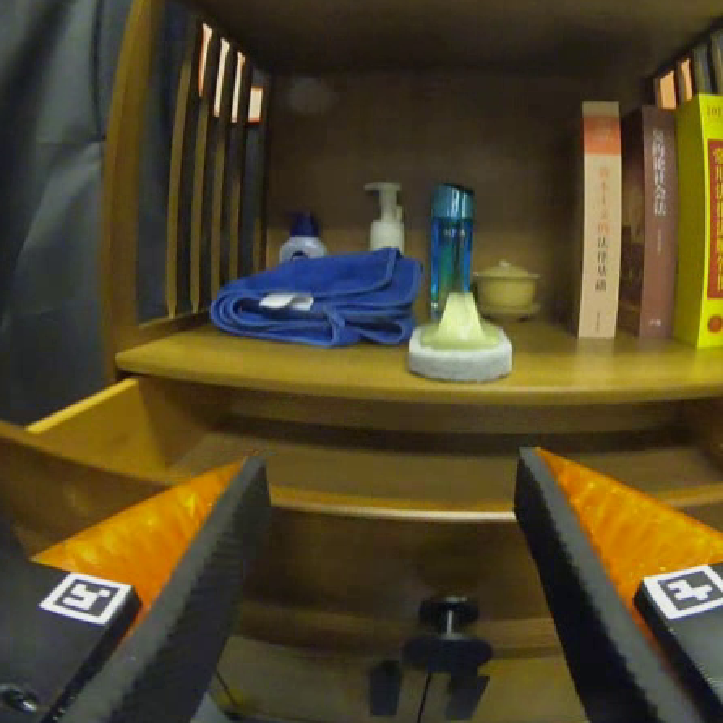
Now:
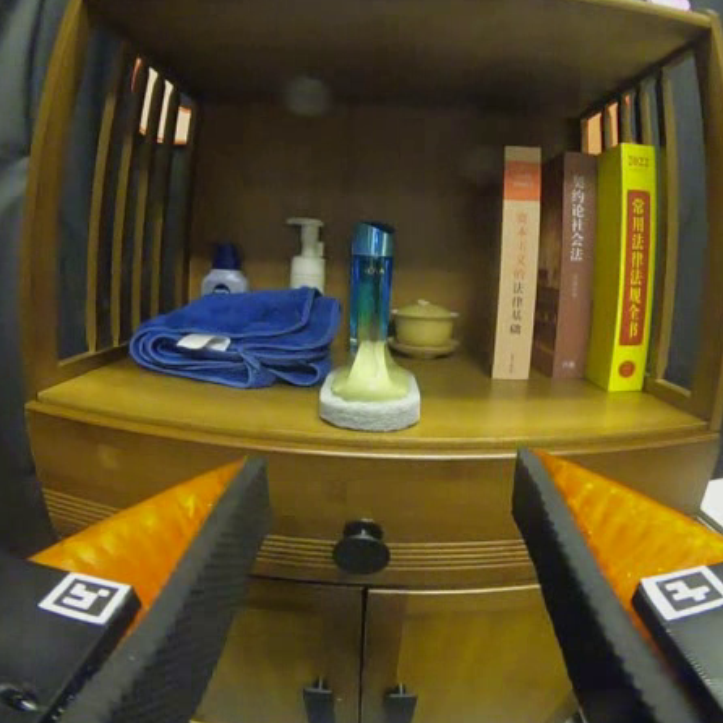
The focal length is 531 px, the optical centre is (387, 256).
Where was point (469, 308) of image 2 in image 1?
[550, 270]
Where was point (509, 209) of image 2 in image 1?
[590, 164]
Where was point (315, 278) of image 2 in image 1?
[395, 241]
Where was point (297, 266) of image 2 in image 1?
[376, 231]
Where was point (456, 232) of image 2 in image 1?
[534, 196]
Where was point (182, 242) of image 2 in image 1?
[259, 216]
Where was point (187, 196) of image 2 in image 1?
[263, 172]
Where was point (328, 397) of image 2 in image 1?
[417, 348]
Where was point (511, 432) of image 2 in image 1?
[602, 384]
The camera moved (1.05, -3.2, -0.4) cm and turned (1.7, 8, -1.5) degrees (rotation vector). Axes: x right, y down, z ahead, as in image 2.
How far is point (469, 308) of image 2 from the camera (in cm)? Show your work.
Match in image 1: (550, 270)
Lens distortion: too large to triangulate
Depth ≈ 72.0 cm
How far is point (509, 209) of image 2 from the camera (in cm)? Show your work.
Match in image 1: (590, 164)
Lens distortion: too large to triangulate
Depth ≈ 54.4 cm
